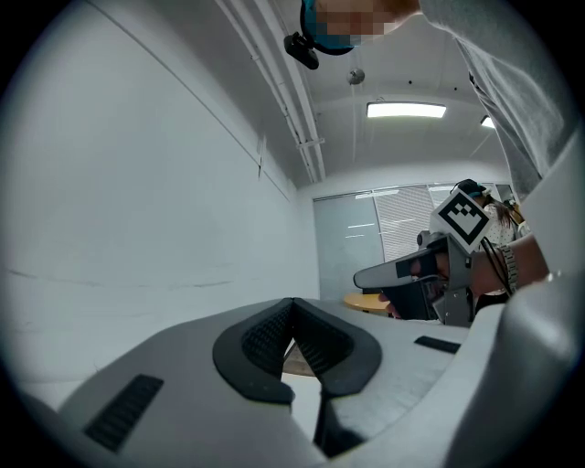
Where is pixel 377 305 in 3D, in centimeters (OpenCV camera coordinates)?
(81.4, 68.8, 107.8)

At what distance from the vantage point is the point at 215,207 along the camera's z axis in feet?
2.451

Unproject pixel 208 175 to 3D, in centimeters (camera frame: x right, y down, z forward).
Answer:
(-47.8, -33.6, 70.3)

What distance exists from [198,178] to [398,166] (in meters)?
2.946

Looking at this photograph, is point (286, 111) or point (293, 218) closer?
point (286, 111)

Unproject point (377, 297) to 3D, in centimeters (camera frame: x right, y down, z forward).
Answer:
(97.5, 73.9, 133.1)

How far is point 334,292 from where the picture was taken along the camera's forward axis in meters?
2.003

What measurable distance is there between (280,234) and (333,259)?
1038 millimetres

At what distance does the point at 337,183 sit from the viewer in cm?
232.3

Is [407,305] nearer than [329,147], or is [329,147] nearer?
[407,305]

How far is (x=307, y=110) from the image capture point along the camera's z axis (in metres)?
1.152

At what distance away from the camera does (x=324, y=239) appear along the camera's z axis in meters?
2.217

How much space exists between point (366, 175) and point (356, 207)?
0.627 m

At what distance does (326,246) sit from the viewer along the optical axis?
218.8 centimetres

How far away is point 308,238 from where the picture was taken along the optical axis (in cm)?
228.6

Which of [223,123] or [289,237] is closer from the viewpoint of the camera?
[223,123]

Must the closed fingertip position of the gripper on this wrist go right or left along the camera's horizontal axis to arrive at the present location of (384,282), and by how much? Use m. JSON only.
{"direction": "right", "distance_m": 0.111}

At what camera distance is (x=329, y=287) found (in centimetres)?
204.1

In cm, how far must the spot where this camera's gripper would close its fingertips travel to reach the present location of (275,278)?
132.1

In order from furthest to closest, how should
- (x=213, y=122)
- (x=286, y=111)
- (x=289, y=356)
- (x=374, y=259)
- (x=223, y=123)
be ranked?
(x=374, y=259) → (x=289, y=356) → (x=286, y=111) → (x=223, y=123) → (x=213, y=122)

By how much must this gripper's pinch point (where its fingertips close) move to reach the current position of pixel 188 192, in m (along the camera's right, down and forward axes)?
(-0.512, -0.252, 0.468)

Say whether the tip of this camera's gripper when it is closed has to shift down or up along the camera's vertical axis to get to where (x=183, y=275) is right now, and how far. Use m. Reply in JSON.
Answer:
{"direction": "down", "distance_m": 0.142}

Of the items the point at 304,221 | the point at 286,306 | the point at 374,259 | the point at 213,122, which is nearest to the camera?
the point at 286,306

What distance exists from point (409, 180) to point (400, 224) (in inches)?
33.40

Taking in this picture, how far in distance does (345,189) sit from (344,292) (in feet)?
5.613

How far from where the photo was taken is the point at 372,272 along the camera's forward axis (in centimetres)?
16.6

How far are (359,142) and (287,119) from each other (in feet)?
6.225
